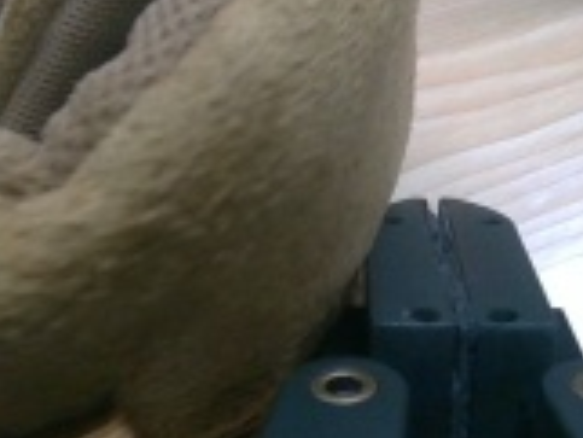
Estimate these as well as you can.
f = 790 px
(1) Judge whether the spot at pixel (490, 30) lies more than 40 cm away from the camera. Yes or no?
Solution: no
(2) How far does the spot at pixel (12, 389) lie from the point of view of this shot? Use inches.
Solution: The camera is separated from the spot at pixel (12, 389) by 3.0 in.
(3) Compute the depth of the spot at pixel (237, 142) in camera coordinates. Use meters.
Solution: The spot at pixel (237, 142) appears at a camera distance of 0.067 m.
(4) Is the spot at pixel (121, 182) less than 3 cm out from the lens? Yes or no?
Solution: no
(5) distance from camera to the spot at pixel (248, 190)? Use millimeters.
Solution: The estimated depth of the spot at pixel (248, 190) from the camera is 75 mm.
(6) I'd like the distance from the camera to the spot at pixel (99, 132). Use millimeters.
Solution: From where the picture was taken, the spot at pixel (99, 132) is about 65 mm away.
